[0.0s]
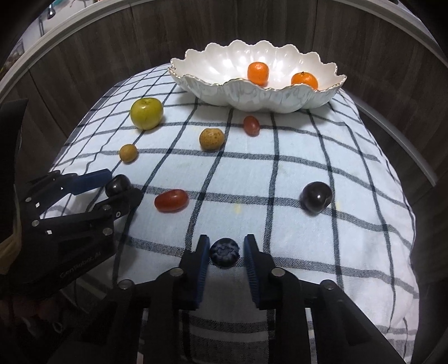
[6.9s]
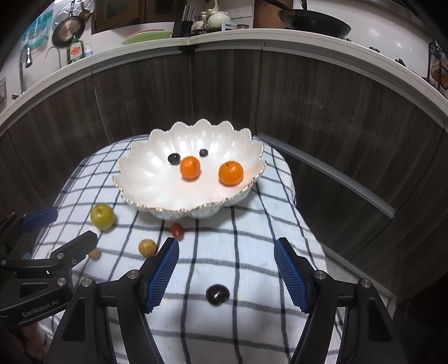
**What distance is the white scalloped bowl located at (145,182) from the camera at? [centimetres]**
32.7 centimetres

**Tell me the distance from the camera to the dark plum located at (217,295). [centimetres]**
17.4 centimetres

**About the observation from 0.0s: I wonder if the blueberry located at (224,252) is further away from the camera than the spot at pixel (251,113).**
no

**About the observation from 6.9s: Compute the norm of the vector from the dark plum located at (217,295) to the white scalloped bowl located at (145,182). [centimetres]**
25.8 centimetres

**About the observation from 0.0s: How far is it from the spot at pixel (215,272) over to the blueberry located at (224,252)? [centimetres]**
1.9 centimetres

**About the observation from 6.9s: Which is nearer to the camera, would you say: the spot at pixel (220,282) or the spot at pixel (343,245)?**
the spot at pixel (220,282)

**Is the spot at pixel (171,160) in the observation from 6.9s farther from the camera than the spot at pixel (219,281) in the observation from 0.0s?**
yes

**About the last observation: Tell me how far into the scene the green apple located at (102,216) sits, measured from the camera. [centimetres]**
23.2 centimetres

